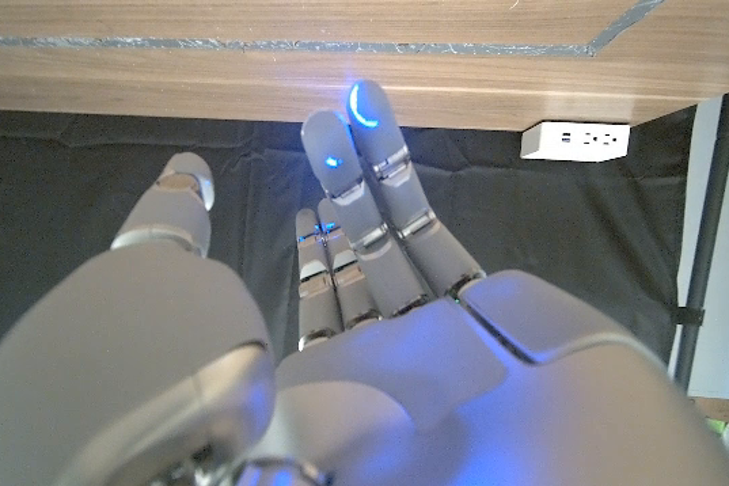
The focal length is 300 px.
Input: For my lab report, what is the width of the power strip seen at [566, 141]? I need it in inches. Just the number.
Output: 2.5
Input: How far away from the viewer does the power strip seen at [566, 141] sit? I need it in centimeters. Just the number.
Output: 48.9
